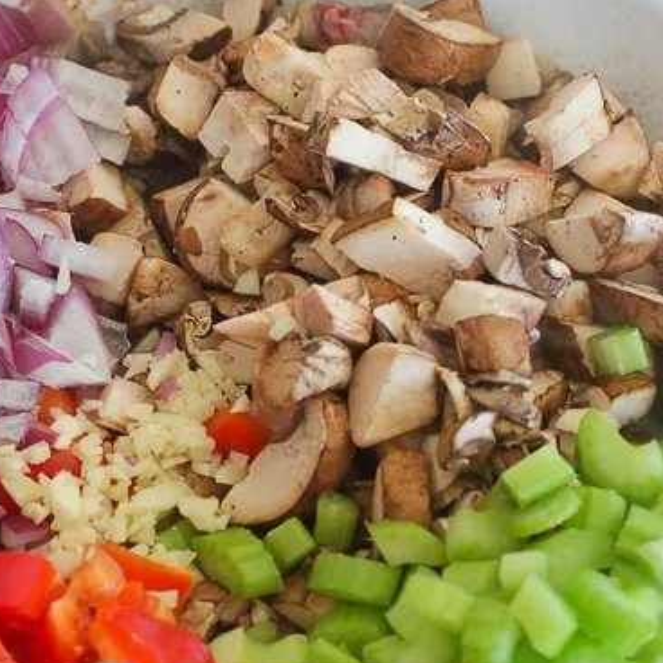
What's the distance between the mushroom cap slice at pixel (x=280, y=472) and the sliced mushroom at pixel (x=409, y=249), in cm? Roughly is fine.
Looks like 7 centimetres.
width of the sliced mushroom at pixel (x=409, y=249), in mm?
About 20 millimetres, judging by the image.
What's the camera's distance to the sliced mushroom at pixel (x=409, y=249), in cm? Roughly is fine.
Maybe 55 centimetres.
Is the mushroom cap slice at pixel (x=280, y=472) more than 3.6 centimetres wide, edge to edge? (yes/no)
no
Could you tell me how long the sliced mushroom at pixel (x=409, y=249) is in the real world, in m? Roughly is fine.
About 0.04 metres, I think.
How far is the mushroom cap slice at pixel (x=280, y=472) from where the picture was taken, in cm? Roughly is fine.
It's 54 centimetres away.
